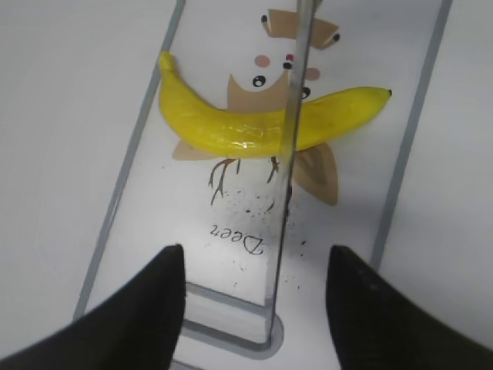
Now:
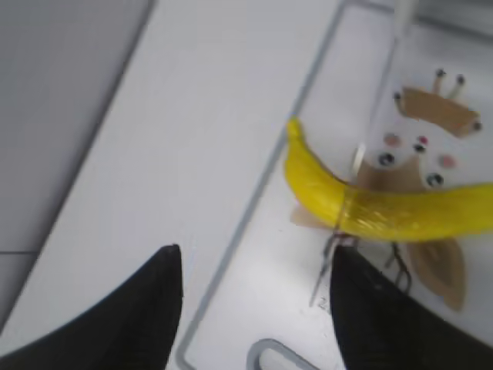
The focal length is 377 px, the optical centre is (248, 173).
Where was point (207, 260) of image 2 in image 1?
[96, 214]
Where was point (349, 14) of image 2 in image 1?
out of view
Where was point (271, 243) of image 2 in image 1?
[160, 183]
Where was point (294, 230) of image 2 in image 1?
[182, 167]
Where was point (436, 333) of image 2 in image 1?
on the gripper
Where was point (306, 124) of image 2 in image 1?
[176, 56]
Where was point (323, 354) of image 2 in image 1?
[226, 278]
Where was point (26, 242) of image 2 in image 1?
out of view
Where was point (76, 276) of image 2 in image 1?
out of view
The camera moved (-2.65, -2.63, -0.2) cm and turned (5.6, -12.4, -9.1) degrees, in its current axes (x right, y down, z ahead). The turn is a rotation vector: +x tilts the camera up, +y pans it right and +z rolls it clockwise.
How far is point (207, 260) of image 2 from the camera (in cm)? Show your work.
In image 1: (96, 214)
Lens distortion: small
Corrected for the turn = (96, 214) rotated by (-5.6, 12.4, 9.1) degrees = (176, 231)
Parallax in x = 176 - 207 = -31 px
Pixels from centre = 176 - 248 = -72 px
Depth = (focal length * move right - pixels from centre * move ahead) / parallax = (377 * (-2.65) - (-72) * (-0.2)) / (-31) = (-999.05 - 14.4) / (-31) = -1013.45 / (-31) = 32.7 cm
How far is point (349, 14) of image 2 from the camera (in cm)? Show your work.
In image 1: out of view, so can't triangulate
Depth ≈ 33.6 cm
